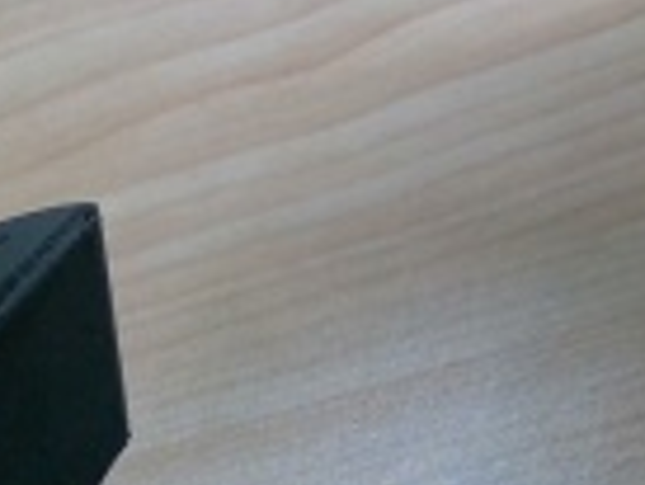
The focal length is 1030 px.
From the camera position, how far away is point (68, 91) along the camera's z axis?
0.684 feet

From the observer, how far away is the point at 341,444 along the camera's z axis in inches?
6.03

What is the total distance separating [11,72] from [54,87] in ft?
0.035

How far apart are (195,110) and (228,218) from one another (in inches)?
1.09

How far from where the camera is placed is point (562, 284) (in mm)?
162

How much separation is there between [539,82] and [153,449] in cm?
9.5

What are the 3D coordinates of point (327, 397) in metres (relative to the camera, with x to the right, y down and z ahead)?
(0.001, 0.024, 0.158)

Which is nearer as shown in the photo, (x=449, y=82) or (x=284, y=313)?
(x=284, y=313)

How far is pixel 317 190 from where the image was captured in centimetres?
18.3

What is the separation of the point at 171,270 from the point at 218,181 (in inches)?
0.78

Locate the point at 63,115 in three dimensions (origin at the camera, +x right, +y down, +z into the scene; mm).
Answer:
(-48, -24, 205)

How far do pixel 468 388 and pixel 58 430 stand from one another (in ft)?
0.259

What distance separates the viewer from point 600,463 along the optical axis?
14.3cm

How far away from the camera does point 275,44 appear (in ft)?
0.677

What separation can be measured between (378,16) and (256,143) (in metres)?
0.038

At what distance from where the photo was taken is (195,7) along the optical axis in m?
0.217

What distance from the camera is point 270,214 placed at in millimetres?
182

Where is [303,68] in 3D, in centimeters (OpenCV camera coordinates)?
(-0.3, -3.3, 20.1)

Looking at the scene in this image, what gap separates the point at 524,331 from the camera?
158 mm
